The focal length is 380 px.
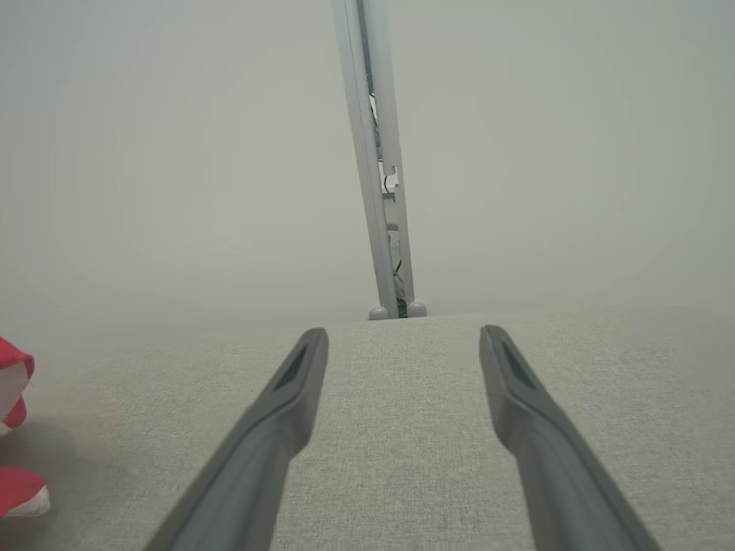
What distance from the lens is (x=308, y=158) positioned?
2.183 feet

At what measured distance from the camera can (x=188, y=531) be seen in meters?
0.054

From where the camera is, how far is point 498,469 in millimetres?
223

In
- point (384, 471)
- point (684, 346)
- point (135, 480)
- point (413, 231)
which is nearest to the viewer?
point (384, 471)

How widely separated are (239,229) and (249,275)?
92 millimetres

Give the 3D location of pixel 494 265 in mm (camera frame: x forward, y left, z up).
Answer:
(702, -240, 20)

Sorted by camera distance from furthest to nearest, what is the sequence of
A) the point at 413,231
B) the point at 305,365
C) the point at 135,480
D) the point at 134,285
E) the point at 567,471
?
the point at 134,285
the point at 413,231
the point at 135,480
the point at 305,365
the point at 567,471

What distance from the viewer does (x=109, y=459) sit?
284 millimetres

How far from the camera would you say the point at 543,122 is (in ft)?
1.973

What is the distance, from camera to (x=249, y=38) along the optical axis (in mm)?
610

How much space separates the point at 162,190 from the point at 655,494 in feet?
2.591

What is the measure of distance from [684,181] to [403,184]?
48.2 centimetres

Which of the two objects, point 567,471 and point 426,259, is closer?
point 567,471

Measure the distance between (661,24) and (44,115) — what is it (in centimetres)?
99.0

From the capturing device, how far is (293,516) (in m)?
0.215

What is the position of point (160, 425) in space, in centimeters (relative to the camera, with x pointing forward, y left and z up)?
(31.4, 17.1, -12.4)

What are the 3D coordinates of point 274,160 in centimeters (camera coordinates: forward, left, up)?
(67.3, 15.7, 19.5)

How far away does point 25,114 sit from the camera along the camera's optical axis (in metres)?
0.677

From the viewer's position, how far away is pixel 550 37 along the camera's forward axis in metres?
0.558

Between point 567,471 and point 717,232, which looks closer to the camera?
point 567,471

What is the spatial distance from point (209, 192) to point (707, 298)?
0.961m

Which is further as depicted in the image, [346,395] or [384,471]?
[346,395]

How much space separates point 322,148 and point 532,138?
347mm
